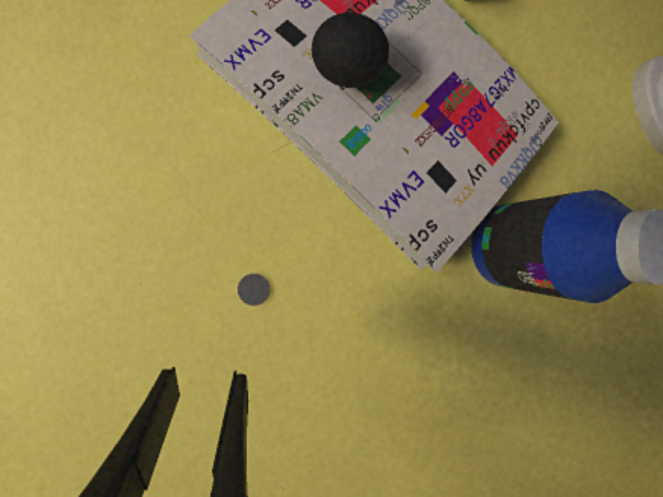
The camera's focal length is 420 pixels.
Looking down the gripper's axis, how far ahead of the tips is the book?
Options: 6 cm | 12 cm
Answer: 12 cm
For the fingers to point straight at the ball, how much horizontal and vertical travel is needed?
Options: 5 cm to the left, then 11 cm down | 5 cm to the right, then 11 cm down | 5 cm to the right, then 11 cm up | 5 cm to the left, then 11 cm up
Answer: 5 cm to the right, then 11 cm up
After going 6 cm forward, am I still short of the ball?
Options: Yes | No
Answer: Yes
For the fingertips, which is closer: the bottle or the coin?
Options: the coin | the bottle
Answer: the coin
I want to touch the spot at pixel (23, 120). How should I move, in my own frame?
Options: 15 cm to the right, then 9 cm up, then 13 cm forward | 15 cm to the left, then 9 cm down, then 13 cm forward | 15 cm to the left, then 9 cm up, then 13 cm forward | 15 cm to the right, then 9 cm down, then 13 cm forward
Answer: 15 cm to the left, then 9 cm up, then 13 cm forward
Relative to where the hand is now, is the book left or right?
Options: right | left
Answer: right
